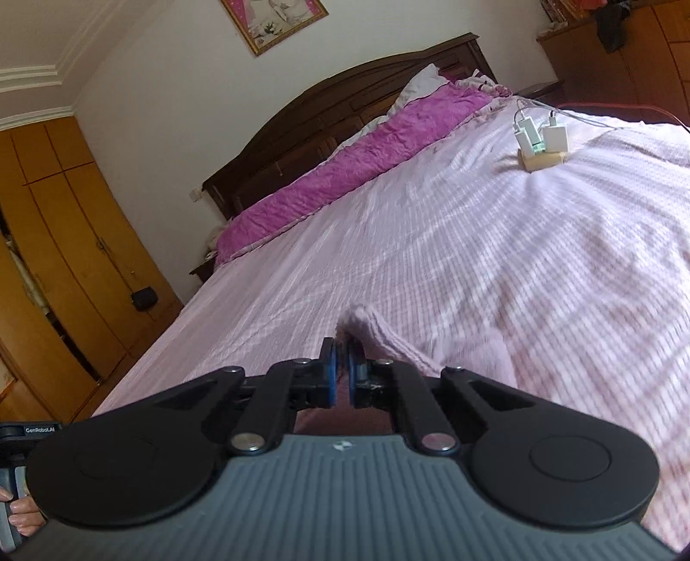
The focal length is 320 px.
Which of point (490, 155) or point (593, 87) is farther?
point (593, 87)

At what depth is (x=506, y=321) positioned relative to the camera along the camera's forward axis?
0.259m

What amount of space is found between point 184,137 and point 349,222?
6.109ft

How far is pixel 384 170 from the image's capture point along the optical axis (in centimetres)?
139.0

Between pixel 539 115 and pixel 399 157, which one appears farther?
pixel 399 157

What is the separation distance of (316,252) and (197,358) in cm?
39.6

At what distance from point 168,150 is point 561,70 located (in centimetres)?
291.3

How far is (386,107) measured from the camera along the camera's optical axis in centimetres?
178.0

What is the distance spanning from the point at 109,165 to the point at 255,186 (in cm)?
152.5

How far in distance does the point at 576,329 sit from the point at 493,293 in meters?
0.110

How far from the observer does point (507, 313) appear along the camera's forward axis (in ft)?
0.868

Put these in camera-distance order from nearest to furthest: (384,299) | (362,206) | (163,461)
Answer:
(163,461)
(384,299)
(362,206)

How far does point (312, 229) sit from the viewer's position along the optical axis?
114.5 cm

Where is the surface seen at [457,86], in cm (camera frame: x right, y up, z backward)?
(63.5, 103.6, -152.4)

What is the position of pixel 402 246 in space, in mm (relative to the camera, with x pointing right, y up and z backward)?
(99, 42, -547)

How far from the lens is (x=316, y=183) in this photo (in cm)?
148.7

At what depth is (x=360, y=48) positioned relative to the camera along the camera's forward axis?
171.0 centimetres

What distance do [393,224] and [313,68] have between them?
1665 millimetres

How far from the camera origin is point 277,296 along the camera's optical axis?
66.6 cm

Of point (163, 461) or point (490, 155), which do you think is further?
point (490, 155)

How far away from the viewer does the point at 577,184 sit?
1.248 feet

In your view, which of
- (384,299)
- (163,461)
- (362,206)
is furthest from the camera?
(362,206)

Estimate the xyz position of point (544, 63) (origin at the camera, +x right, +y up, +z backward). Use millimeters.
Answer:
(1374, 1426, -1550)
